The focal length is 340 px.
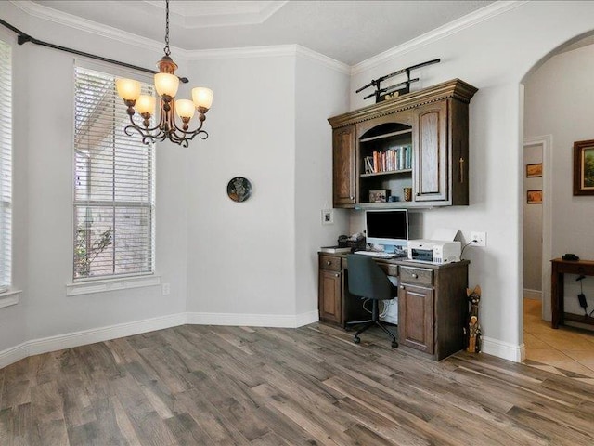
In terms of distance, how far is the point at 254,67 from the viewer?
153 inches

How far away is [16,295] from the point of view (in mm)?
2967

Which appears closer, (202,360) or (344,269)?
(202,360)

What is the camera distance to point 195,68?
155 inches

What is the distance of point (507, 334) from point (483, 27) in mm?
2787

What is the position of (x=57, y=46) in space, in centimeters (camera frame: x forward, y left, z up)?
(316, 222, 162)

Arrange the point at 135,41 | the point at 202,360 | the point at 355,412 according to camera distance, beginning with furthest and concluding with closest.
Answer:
the point at 135,41, the point at 202,360, the point at 355,412

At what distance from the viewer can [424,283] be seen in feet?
9.87

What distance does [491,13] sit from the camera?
3.06 metres

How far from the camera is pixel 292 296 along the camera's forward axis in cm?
386

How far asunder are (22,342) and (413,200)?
3830 mm

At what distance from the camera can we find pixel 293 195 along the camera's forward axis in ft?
12.6

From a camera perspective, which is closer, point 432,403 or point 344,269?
point 432,403

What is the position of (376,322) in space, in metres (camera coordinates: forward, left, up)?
(3.52, -0.82, -1.03)

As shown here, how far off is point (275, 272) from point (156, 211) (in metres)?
1.48

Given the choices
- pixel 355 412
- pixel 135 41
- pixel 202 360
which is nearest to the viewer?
pixel 355 412

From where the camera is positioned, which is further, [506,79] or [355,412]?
[506,79]

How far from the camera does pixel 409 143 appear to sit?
12.5 ft

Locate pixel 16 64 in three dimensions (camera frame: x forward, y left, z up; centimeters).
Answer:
(298, 245, 138)

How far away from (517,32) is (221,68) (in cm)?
293

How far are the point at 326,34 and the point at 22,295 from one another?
3822 millimetres

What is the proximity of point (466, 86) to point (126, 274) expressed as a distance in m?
3.79

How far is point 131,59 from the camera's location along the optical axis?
359 centimetres
